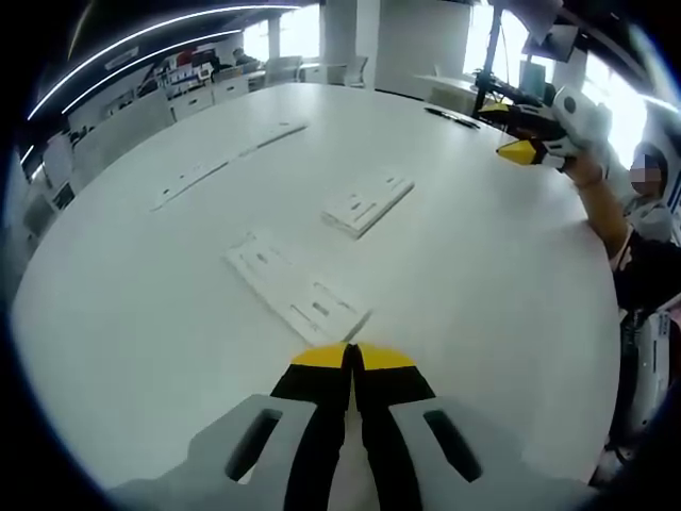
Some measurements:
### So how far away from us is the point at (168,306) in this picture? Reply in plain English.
It's roughly 13.3 centimetres from the lens.

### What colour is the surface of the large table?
White

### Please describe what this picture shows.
The picture shows a wide-angle view from a gripper above a table holding several flat, slotted pieces, with a person holding another gripper at the right and an office-like room in the background.

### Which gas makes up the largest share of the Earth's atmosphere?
Nitrogen makes up the largest share of the Earth's atmosphere.

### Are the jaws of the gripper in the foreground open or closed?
The jaws of the gripper are closed, with their tips together.

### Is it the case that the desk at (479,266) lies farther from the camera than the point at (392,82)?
nope

